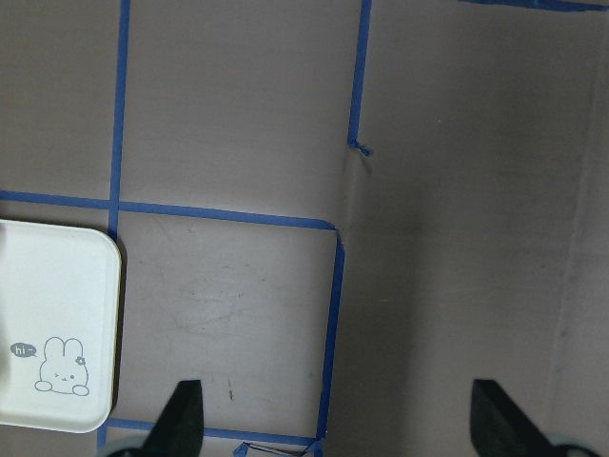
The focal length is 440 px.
The distance from the camera to pixel (9,105) comes out to 45.5 cm.
From where the picture was taken, pixel (88,76) is about 45.1 cm away.
The camera is separated from pixel (375,248) by 46.4 cm.
The range from the camera to pixel (532,286) is 46.6 cm.
